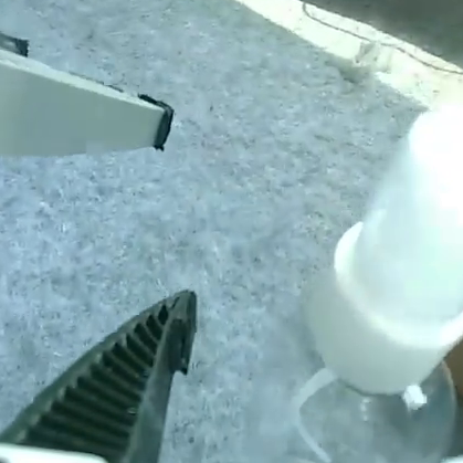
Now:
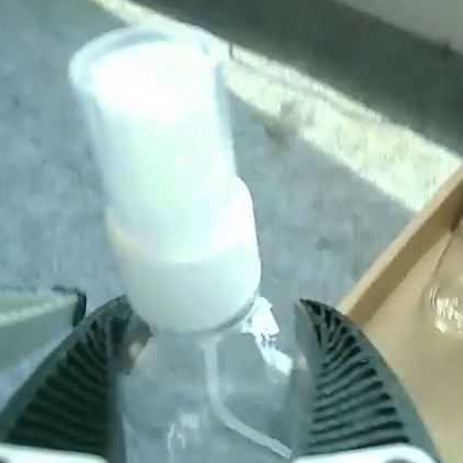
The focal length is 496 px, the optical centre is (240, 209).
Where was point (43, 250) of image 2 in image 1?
[110, 155]
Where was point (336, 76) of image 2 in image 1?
[413, 33]
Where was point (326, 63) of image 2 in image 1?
[403, 22]
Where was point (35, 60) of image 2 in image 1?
[112, 5]
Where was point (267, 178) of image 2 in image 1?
[341, 112]
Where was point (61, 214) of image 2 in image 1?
hidden
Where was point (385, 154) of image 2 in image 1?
out of view
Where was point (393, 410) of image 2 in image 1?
on the gripper
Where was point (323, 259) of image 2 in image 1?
hidden
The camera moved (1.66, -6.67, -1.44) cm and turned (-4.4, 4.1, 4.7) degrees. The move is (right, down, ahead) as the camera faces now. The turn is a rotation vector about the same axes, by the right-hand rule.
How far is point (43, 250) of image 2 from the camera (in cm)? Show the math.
In image 1: (110, 155)
Lens distortion: small
Without the rotation = (110, 155) rotated by (4.4, -4.1, -4.7) degrees = (64, 127)
Shift in y = 127 - 250 = -123 px
Pixels from centre = 127 - 209 = -82 px
Depth = (focal length · move down - pixels from centre · move ahead) / shift = (496 · (-6.67) - (-82) · (-1.44)) / (-123) = (-3308.32 - 118.08) / (-123) = -3426.4 / (-123) = 27.9 cm
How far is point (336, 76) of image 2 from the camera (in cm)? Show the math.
In image 1: (413, 33)
Lens distortion: small
Without the rotation = (413, 33) rotated by (4.4, -4.1, -4.7) degrees = (362, -19)
Shift in y = -19 - 76 = -95 px
Pixels from centre = -19 - 209 = -228 px
Depth = (focal length · move down - pixels from centre · move ahead) / shift = (496 · (-6.67) - (-228) · (-1.44)) / (-95) = (-3308.32 - 328.32) / (-95) = -3636.64 / (-95) = 38.3 cm
